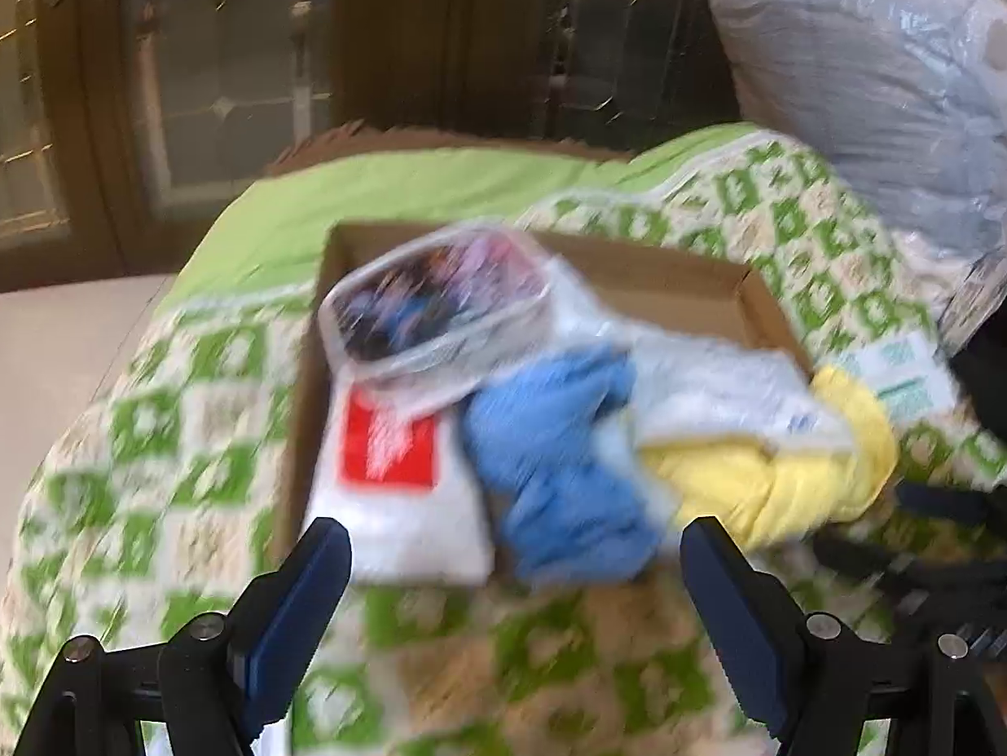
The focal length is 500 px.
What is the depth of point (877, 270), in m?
0.35
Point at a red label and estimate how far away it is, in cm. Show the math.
Location: (383, 447)
Endpoints: (343, 435), (434, 443)
Size in pixels = √((434 − 343)² + (443 − 435)²) = 91 px
True size ≈ 3.9 cm
Distance = focal length × true size ÷ size in pixels = 500 × 3.9 ÷ 91 = 21.4 cm
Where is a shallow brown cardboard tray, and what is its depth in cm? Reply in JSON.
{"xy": [672, 289], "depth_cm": 35.5}
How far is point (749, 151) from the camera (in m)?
0.38
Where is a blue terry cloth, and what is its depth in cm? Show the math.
Location: (573, 521)
Endpoints: (541, 362), (578, 580)
Size in pixels = √((578 − 541)² + (580 − 362)²) = 221 px
True size ≈ 8.7 cm
Distance = focal length × true size ÷ size in pixels = 500 × 8.7 ÷ 221 = 19.7 cm
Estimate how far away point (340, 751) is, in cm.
14.8
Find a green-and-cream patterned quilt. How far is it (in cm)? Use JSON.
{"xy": [500, 745], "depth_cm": 16.1}
